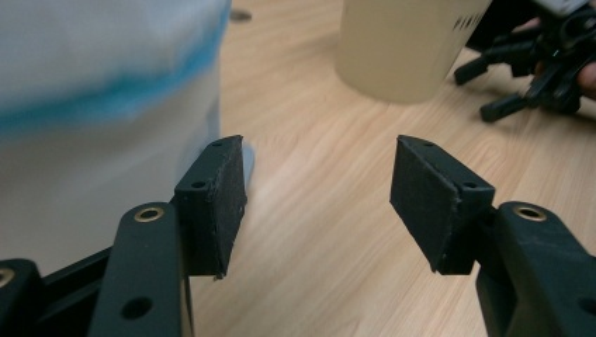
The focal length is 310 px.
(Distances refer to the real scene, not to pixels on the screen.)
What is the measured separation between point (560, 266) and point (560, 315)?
1.3cm

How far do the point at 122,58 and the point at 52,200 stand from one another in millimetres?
67

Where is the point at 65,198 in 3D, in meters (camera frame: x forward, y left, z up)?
(0.120, 0.093, -0.012)

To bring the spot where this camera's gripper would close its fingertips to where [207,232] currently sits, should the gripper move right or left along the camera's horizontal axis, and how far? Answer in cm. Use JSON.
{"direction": "left", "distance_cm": 2.9}

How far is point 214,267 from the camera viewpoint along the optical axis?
85mm

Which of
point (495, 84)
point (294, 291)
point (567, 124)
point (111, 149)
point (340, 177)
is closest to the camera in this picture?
point (111, 149)

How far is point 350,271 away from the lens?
0.205 meters

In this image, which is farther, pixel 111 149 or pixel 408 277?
pixel 408 277

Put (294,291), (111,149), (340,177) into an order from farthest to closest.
(340,177), (294,291), (111,149)

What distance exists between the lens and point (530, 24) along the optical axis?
35.0 cm

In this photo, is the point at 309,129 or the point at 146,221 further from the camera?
the point at 309,129

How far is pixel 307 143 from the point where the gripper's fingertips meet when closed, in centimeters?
18.0

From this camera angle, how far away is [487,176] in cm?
29.1

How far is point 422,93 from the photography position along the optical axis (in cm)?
34.9

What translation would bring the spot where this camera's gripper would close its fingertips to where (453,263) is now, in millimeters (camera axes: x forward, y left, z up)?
(-23, -38, -31)

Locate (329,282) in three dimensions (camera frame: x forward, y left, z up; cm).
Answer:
(19.8, -2.0, -7.4)

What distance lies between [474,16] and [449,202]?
29.9cm

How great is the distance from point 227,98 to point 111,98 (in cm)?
22.4

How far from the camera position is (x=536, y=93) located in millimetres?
317

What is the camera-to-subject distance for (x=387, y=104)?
0.354 meters

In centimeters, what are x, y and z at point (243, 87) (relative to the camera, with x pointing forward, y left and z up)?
(33.6, 6.0, 8.9)

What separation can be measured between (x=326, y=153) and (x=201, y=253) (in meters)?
0.208

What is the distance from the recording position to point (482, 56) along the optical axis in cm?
37.9

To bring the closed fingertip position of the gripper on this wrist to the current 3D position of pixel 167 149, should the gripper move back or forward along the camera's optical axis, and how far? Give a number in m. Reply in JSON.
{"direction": "forward", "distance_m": 0.039}

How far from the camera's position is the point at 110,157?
0.121 meters

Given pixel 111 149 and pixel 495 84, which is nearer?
pixel 111 149

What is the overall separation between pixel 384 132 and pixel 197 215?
268 millimetres
